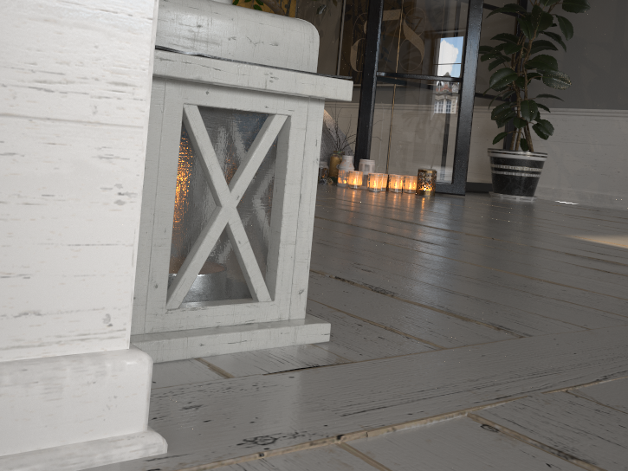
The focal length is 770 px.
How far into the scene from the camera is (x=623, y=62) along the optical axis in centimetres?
456

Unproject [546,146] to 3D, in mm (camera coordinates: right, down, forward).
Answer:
(1524, -583, 5003)

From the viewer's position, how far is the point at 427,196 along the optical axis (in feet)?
13.4

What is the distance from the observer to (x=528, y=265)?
1.82 meters

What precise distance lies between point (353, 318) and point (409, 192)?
125 inches

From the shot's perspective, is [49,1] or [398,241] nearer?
[49,1]

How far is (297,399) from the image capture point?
28.9 inches

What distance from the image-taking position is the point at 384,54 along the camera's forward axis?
4300mm

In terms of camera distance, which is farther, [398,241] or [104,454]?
[398,241]

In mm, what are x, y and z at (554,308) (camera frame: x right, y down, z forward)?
(406, 122, 1313)

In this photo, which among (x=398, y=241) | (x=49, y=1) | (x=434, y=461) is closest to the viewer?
(x=49, y=1)

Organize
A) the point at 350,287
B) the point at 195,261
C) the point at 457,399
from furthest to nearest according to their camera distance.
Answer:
the point at 350,287, the point at 195,261, the point at 457,399

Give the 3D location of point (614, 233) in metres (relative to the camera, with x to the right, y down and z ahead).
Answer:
(1.13, -0.01, 2.90)

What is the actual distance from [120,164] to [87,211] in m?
0.04

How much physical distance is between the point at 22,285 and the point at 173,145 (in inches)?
12.2

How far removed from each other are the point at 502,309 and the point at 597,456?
1.95 feet

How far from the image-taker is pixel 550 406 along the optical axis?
31.0 inches

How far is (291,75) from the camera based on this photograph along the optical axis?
0.86m

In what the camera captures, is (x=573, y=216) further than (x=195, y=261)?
Yes

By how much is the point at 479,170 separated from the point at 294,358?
4.36 m

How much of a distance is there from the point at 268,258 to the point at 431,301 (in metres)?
0.42

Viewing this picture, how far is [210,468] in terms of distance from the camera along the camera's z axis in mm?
579

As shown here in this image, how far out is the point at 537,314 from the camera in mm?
1245
